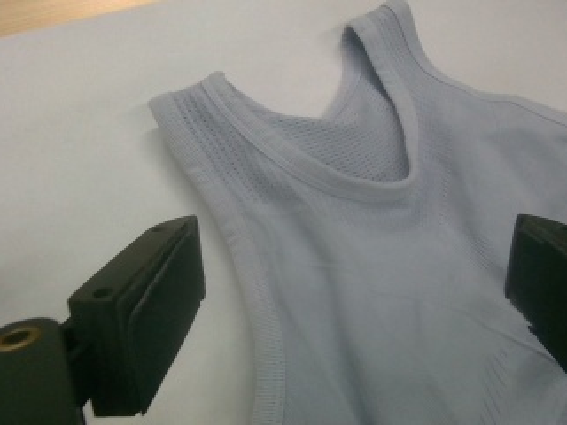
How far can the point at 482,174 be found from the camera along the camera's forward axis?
0.266 meters

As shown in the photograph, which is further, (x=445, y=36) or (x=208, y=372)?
(x=445, y=36)

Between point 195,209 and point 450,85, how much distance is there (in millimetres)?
226

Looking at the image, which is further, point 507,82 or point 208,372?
point 507,82

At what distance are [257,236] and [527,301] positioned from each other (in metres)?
0.152

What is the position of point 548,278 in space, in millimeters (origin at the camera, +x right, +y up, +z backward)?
(56, -14, -76)

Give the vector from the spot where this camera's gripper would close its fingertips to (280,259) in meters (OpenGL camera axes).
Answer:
(-0.021, -0.018, -0.101)

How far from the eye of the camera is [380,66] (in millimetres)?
290

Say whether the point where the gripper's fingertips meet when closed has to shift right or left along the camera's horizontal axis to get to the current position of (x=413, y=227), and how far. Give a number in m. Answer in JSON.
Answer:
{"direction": "right", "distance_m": 0.063}

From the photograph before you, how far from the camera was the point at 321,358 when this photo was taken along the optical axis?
0.637 ft

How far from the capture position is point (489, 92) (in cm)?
30.9

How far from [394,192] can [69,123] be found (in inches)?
7.70

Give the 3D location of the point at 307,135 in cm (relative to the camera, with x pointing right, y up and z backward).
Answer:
(1.6, 5.1, -25.2)

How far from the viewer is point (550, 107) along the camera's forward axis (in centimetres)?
29.6

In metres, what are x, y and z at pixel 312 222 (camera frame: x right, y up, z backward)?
(0.018, -0.006, -0.226)

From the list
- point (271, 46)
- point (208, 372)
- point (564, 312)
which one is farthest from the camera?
point (271, 46)

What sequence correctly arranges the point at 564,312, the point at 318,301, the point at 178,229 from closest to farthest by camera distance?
the point at 564,312
the point at 178,229
the point at 318,301

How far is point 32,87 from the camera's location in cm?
23.4

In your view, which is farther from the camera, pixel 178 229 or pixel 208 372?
pixel 208 372

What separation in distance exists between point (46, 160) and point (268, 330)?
149 millimetres

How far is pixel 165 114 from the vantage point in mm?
227

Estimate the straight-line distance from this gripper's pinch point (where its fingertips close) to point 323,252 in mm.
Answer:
109

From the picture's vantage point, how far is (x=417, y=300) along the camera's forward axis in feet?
0.713

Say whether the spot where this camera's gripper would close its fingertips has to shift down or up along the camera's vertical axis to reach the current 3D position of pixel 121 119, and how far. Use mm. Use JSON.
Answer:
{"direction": "up", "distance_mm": 62}

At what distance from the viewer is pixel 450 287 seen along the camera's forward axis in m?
0.224

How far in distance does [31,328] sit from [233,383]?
0.132 m

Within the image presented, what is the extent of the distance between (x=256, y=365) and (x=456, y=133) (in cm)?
21.6
